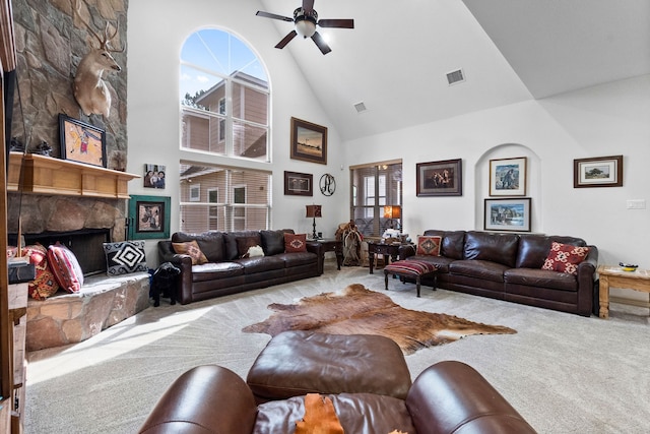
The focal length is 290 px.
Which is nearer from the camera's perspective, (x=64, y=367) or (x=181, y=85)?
(x=64, y=367)

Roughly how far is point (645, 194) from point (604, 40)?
2071mm

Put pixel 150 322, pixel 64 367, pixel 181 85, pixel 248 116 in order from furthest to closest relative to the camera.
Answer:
pixel 248 116 > pixel 181 85 > pixel 150 322 > pixel 64 367

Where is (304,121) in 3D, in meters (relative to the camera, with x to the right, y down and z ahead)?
(-0.48, -2.20, 6.75)

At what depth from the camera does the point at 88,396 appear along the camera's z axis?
1995 mm

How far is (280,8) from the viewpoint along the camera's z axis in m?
5.74

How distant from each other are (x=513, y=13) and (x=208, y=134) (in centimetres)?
484

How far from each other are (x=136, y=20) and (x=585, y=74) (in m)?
6.43

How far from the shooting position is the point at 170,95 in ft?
15.5

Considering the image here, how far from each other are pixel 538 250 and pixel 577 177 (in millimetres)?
1260

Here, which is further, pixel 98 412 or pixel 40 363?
pixel 40 363

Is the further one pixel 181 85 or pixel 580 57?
pixel 181 85

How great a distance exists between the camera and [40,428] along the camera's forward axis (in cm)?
170

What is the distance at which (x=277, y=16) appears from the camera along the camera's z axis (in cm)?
392

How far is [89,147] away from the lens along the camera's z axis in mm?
3609

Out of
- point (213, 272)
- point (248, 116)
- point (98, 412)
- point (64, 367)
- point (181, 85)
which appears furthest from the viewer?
point (248, 116)

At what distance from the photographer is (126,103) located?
167 inches

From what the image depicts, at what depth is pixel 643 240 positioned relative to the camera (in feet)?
12.8

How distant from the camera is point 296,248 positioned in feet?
18.3

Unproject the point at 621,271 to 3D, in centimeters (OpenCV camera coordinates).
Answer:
(345, 64, 342)

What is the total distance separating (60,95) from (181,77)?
1980mm

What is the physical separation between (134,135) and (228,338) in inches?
134

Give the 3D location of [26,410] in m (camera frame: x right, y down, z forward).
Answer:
(-1.87, 1.21, 1.85)
